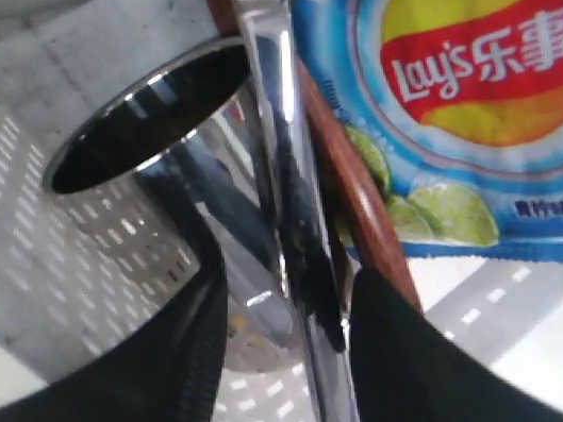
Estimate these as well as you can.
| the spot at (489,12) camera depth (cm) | 9.2 |
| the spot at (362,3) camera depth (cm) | 10.9 |
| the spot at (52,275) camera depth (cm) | 11.1 |
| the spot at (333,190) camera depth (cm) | 13.4 |
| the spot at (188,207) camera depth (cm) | 12.0 |
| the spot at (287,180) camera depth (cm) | 11.7 |
